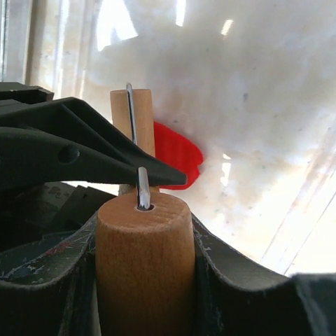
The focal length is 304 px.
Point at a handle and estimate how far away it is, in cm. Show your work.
Position in the image: (144, 266)
Opposite edges: (95, 261), (195, 261)
Size in pixels = 195 - 95 = 100 px
True size ~ 2.7 cm
Depth = focal length * true size / size in pixels = 304 * 2.7 / 100 = 8.2 cm
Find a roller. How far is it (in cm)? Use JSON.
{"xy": [122, 116], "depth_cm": 19.0}
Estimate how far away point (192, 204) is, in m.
0.278
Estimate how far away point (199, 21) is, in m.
0.219
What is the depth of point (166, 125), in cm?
26.0
